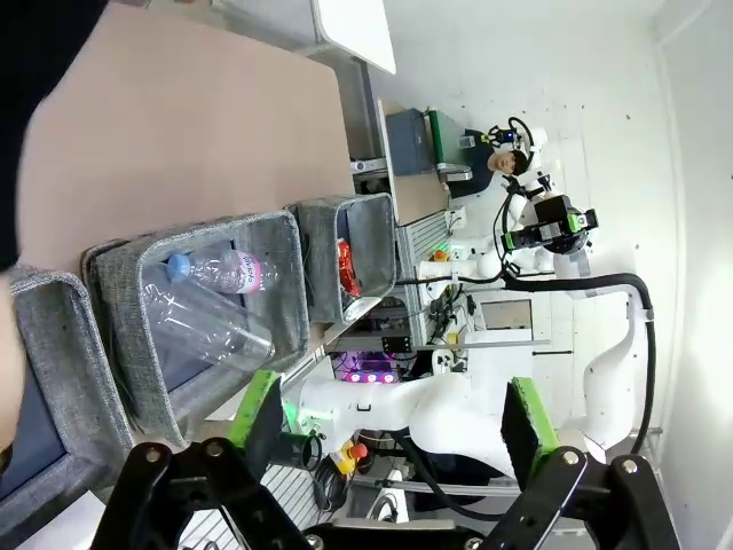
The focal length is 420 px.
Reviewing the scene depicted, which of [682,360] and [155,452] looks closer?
[155,452]

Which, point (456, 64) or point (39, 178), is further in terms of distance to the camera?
point (456, 64)

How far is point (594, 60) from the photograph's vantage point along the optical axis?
2372 millimetres

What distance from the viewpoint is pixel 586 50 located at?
2.376 metres

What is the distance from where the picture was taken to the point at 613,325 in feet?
9.108

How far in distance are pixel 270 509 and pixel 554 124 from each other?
10.372ft

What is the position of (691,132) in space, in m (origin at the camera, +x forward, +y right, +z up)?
(2.041, 2.174, 0.996)

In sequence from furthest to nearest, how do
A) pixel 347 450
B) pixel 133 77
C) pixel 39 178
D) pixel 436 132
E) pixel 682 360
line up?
pixel 682 360 > pixel 436 132 > pixel 347 450 > pixel 133 77 > pixel 39 178

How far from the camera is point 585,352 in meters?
2.907

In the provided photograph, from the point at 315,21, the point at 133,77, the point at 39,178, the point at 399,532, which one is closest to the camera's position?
the point at 399,532

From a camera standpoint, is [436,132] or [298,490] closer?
[298,490]

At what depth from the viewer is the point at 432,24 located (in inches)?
111.04

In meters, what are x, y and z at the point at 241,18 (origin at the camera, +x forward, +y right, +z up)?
(1.891, -0.687, 1.437)

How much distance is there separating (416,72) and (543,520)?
3425 mm

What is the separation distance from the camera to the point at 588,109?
250.9cm

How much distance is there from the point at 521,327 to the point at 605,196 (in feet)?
3.888

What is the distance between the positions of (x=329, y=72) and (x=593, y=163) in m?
2.438

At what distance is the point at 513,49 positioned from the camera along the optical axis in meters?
2.627

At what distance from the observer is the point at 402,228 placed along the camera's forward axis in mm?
1809

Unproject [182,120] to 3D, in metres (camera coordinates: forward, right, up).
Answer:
(0.504, -0.252, 0.220)

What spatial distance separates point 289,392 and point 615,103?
2.877 m

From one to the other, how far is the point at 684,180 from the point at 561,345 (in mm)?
1586

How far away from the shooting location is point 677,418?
8.196 ft
